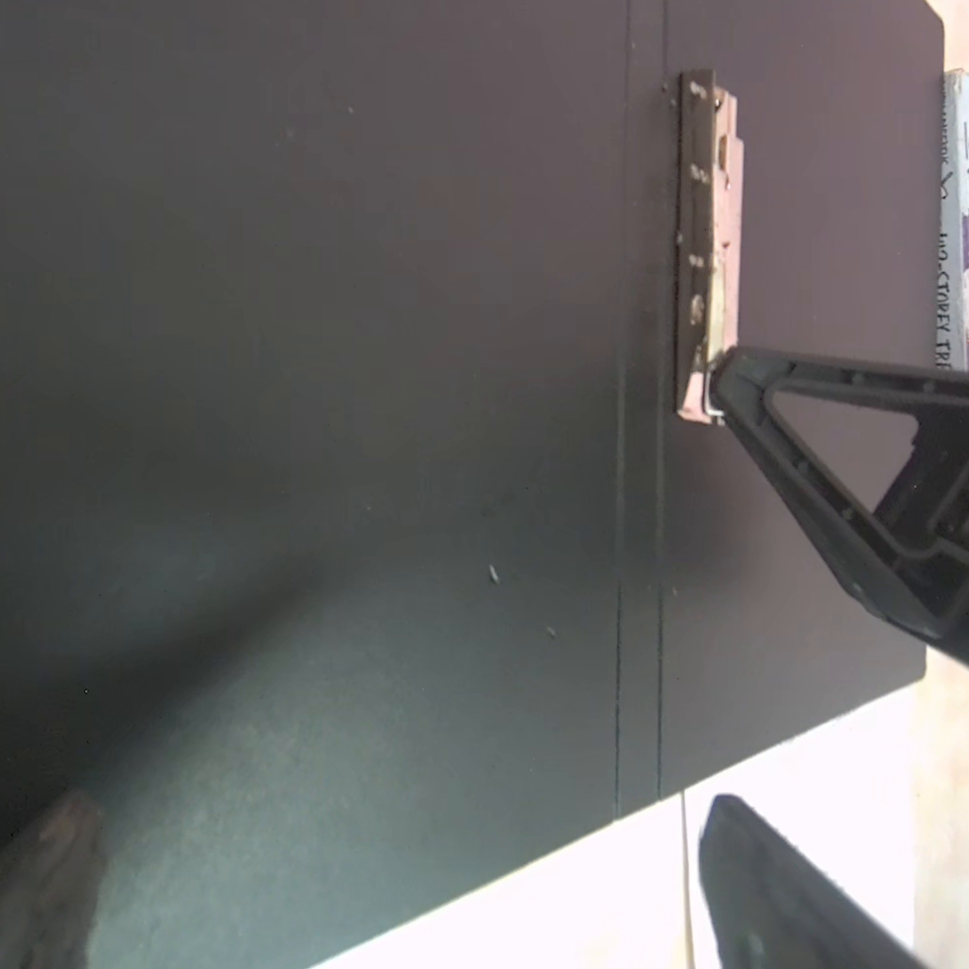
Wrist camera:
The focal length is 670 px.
Q: Reading across the image the way English is read, which one comes later, the folder at (188, 272) or the metal clip at (705, 252)?
A: the metal clip
Q: To move the metal clip at (705, 252) onto the spot of the folder at (188, 272) by the shortest path, which way does it go in the image, left or right?
A: left
Q: If the folder at (188, 272) were perfectly sharp in this shot, would any blur on the metal clip at (705, 252) come from it being behind the focus or in front of the focus?
A: behind the focus
